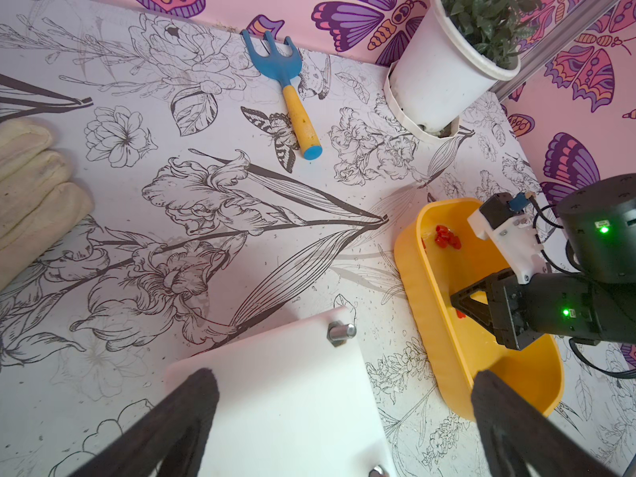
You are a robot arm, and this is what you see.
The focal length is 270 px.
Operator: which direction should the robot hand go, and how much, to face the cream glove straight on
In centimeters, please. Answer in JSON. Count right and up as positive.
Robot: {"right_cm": -24.0, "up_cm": 1.4}
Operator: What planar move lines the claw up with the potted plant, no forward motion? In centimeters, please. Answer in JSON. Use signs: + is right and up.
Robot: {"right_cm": 15.2, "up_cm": 12.8}
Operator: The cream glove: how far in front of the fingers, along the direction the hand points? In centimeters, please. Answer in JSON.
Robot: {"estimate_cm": 12.9}
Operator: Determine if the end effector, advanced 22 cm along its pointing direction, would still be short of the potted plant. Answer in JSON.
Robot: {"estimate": true}
